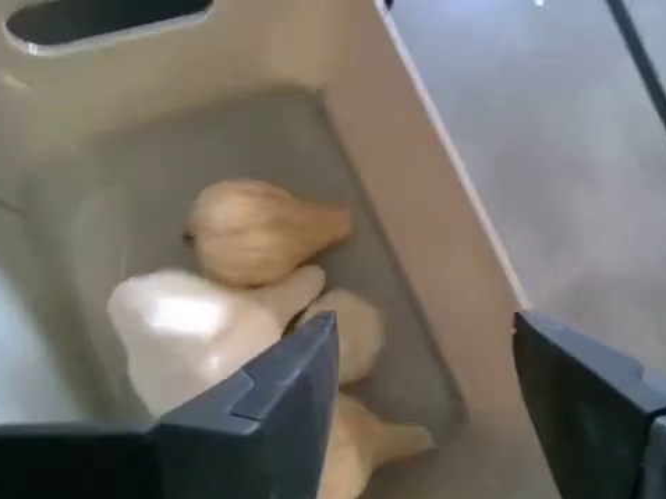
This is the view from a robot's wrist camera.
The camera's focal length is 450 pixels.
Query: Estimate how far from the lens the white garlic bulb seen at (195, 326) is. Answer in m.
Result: 0.134 meters.
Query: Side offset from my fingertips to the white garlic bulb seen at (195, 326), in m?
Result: Left by 0.069 meters.
